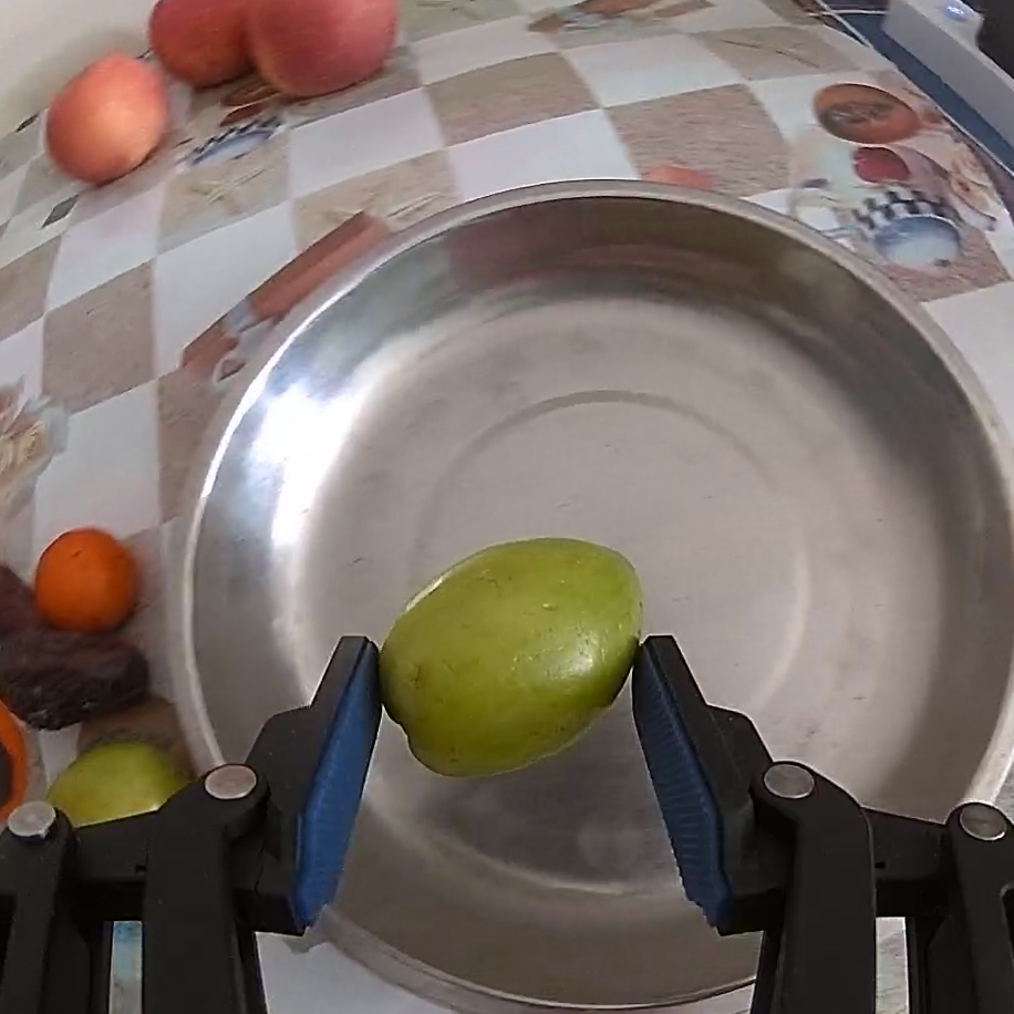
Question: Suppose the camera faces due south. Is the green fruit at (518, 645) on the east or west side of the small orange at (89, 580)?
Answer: west

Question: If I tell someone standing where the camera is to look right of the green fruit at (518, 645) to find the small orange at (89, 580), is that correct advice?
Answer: no

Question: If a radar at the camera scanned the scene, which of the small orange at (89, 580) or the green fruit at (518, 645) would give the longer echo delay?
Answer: the small orange

